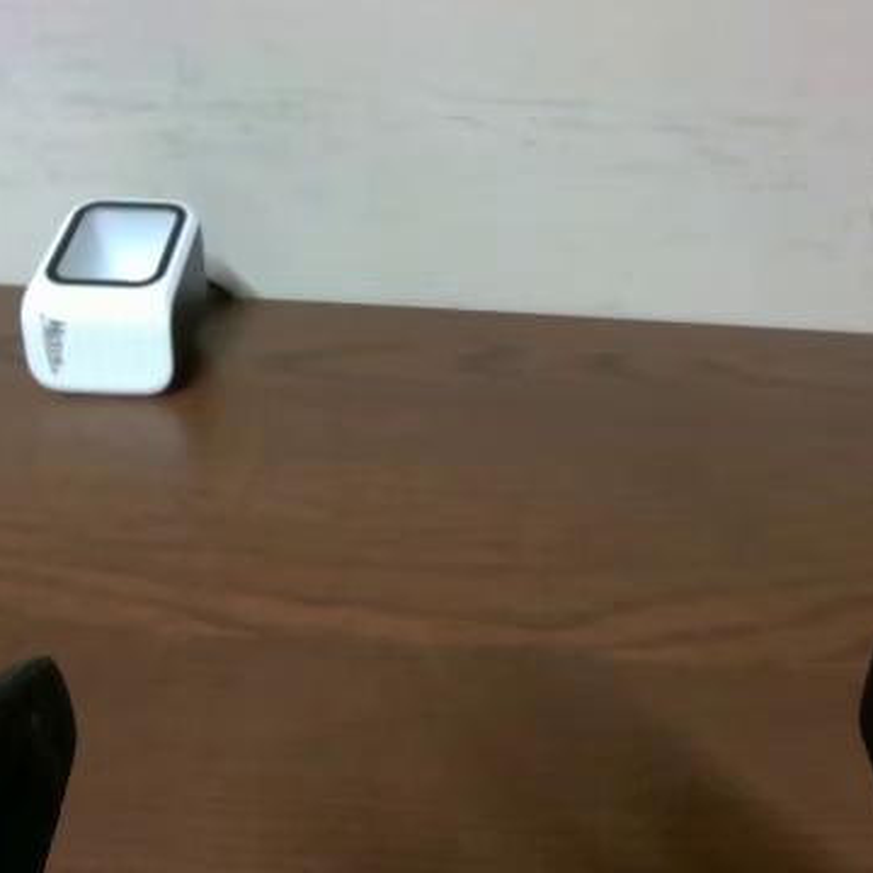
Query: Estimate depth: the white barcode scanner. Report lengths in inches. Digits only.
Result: 18.9
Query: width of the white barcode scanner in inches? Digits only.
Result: 3.5
